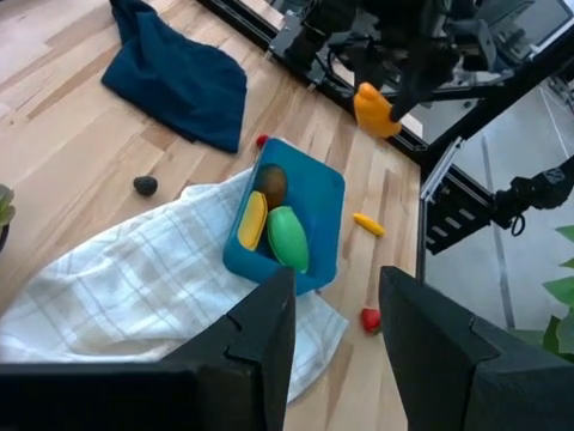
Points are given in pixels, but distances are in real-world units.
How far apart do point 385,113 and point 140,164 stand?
0.309 metres

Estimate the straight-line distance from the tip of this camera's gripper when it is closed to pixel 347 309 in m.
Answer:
0.459

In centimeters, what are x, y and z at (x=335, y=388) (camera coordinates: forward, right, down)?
(47.1, 6.0, 21.3)

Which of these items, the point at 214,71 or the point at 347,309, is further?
the point at 214,71

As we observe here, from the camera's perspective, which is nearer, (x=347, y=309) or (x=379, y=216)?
(x=347, y=309)

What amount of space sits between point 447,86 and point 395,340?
77.4cm

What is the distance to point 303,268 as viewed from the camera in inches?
19.07

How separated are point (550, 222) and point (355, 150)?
12.523 feet

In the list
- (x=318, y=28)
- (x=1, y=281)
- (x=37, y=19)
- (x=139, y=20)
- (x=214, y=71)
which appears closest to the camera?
(x=1, y=281)

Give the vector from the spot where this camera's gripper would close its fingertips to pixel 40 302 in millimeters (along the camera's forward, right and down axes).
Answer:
(242, -233, 57)

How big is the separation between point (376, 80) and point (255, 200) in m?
0.203

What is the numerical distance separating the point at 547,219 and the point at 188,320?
4237mm

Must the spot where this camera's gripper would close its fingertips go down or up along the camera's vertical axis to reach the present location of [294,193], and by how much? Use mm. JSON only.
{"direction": "up", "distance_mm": 52}

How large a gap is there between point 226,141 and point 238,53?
0.840 ft

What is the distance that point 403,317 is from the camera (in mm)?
85

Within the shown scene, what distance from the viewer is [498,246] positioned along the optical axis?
2.911m

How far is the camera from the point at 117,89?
541 mm

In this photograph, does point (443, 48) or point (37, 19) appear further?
point (37, 19)

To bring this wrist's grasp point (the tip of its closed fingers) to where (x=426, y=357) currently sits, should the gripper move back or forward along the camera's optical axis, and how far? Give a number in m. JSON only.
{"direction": "back", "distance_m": 0.035}

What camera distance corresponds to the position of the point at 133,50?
572 millimetres

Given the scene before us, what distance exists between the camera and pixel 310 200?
1.865 feet

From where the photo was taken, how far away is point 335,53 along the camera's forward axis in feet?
1.543

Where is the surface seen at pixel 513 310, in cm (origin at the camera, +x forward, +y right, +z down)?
(253.7, 154.7, 64.9)

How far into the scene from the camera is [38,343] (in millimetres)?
330

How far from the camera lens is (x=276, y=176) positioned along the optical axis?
525 mm

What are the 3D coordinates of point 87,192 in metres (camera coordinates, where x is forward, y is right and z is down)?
(0.448, -0.224, -0.026)

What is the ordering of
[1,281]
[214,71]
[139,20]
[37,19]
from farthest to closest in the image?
[214,71]
[139,20]
[37,19]
[1,281]
